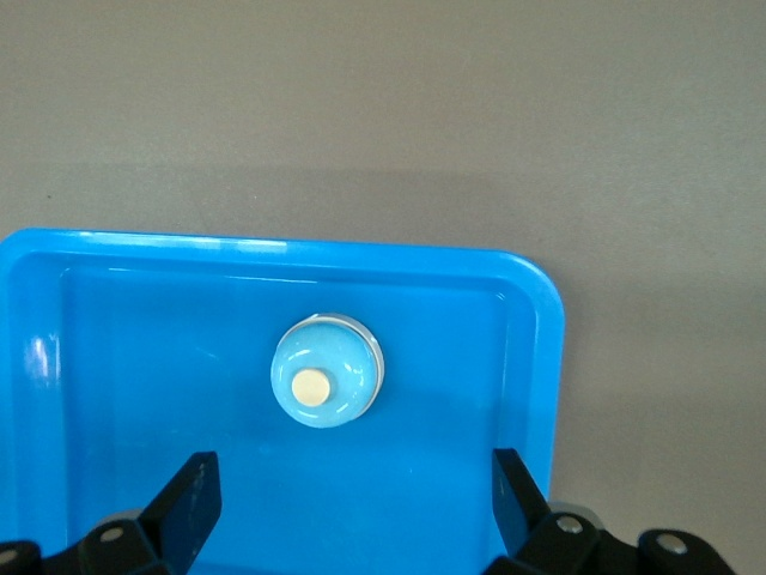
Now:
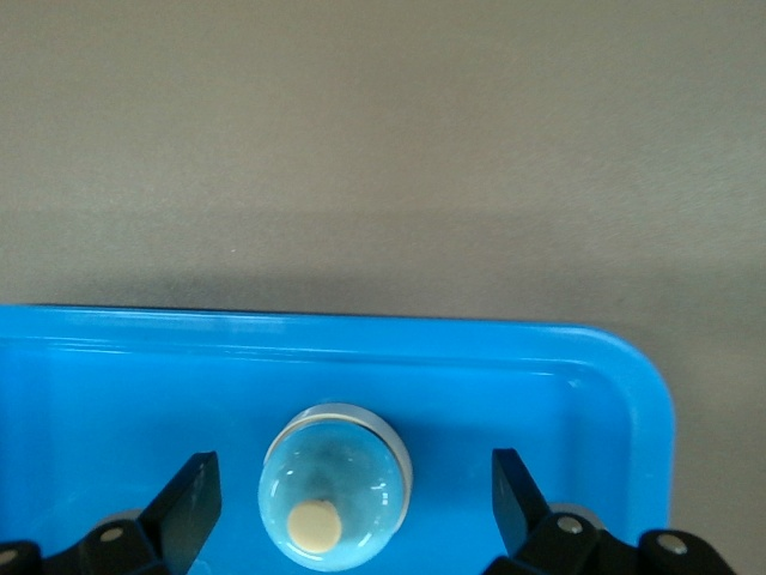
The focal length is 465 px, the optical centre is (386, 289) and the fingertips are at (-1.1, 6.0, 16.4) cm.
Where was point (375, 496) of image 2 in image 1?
[355, 378]
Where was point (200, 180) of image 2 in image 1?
[232, 143]
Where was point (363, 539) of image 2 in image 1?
[343, 406]
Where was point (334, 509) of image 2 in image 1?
[325, 378]
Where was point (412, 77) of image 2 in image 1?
[393, 69]
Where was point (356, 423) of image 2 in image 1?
[344, 324]
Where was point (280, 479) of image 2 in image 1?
[288, 357]
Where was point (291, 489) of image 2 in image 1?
[296, 363]
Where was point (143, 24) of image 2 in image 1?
[190, 21]
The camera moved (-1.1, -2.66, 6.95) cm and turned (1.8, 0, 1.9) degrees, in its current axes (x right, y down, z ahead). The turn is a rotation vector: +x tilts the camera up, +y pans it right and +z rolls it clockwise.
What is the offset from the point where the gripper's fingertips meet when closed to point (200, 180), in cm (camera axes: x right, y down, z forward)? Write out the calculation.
In image 1: (232, 143)
Lens distortion: small
Corrected for the turn = (232, 143) rotated by (-1.8, 0, -1.9) degrees = (229, 164)
Parallax in x = 229 − 200 = 29 px
Pixels from centre = 229 − 386 = -157 px
Depth = (focal length × move right − pixels from centre × move ahead) ÷ parallax = (465 × (-1.1) − (-157) × 6.95) ÷ 29 = (-511.5 − (-1091.15)) ÷ 29 = 579.65 ÷ 29 = 20.0 cm
Right of the camera = (x − centre x) × depth ÷ focal length = (200 − 386) × 20.0 ÷ 465 = -8.0 cm
Down from the camera = (y − centre y) × depth ÷ focal length = (180 − 289) × 20.0 ÷ 465 = -4.7 cm
Offset = (right, down, depth) − fingertips = (-8.0, -4.7, 20.0) − (-1.1, 6.0, 16.4) = (-6.9, -10.7, 3.6) cm
Between the fingers? no
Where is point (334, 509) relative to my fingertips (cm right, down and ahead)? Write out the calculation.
In image 1: (325, 378)
Lens distortion: small
Corrected for the turn = (325, 378) rotated by (-1.8, 0, -1.9) degrees = (328, 395)
Parallax in y = 395 − 509 = -114 px
Pixels from centre = 395 − 289 = 106 px
Depth = (focal length × move down − pixels from centre × move ahead) ÷ parallax = (465 × (-2.66) − 106 × 6.95) ÷ (-114) = (-1236.9 − 736.7) ÷ (-114) = -1973.6 ÷ (-114) = 17.3 cm
Right of the camera = (x − centre x) × depth ÷ focal length = (334 − 386) × 17.3 ÷ 465 = -1.9 cm
Down from the camera = (y − centre y) × depth ÷ focal length = (509 − 289) × 17.3 ÷ 465 = 8.2 cm
Offset = (right, down, depth) − fingertips = (-1.9, 8.2, 17.3) − (-1.1, 6.0, 16.4) = (-0.8, 2.2, 0.9) cm
Between the fingers? no
